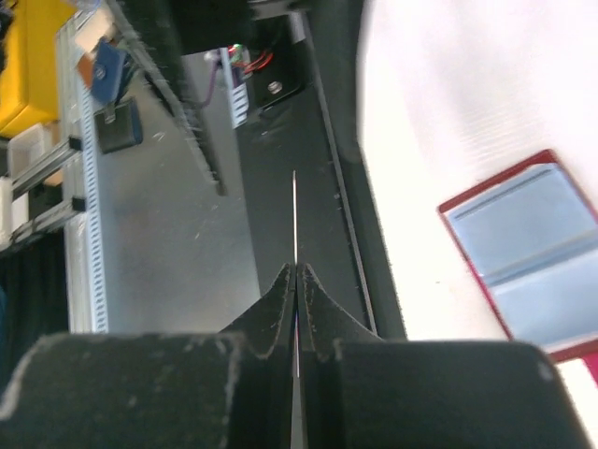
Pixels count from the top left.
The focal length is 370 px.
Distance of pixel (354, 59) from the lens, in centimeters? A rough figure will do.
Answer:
Around 15 centimeters
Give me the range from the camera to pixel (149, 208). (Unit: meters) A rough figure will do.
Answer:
Around 0.58 meters
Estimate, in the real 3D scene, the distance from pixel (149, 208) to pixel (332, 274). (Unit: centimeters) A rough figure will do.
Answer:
Around 34 centimeters
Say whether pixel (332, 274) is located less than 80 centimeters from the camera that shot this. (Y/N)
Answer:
Y
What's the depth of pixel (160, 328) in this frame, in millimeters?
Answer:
Around 541 millimeters
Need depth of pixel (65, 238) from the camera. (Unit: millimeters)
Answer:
Around 708 millimeters
